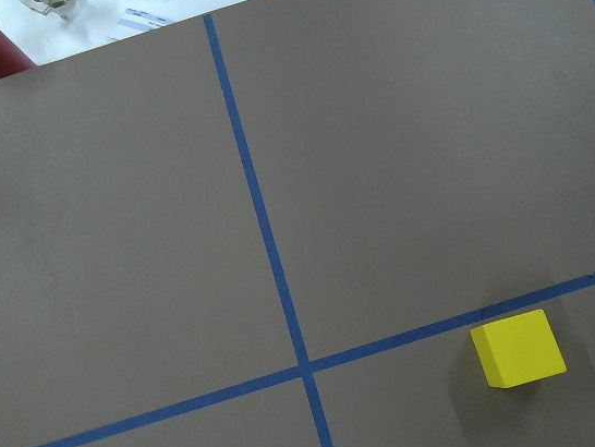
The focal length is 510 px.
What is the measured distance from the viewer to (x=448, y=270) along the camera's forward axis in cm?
46.2

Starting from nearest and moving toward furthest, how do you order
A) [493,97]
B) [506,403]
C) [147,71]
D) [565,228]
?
[506,403] → [565,228] → [493,97] → [147,71]

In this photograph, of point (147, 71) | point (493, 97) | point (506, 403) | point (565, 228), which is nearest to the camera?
point (506, 403)

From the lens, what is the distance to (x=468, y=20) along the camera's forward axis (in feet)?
1.742

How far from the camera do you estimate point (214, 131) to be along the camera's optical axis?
20.86 inches

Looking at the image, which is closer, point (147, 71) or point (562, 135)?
point (562, 135)

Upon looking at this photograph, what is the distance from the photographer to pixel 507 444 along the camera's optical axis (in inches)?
16.46

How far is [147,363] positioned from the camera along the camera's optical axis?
47.1cm

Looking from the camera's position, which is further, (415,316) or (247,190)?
(247,190)

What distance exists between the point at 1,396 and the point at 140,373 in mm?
135

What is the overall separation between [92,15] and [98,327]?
1.494 feet

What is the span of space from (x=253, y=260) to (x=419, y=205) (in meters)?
0.167

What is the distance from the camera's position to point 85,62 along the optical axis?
0.572 metres

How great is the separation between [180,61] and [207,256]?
224 millimetres

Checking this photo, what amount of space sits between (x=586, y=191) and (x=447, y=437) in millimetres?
259

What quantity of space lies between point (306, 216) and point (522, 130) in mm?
227

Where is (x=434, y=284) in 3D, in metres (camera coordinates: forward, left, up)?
(0.460, -0.125, -0.055)

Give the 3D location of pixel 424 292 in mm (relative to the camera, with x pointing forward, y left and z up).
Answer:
(459, -116, -63)

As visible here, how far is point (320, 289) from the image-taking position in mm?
471

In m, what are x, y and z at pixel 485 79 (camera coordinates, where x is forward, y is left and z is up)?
(0.510, -0.191, 0.147)

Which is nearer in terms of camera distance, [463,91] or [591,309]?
[591,309]

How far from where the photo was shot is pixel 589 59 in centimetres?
50.3

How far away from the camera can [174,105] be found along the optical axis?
0.544 metres
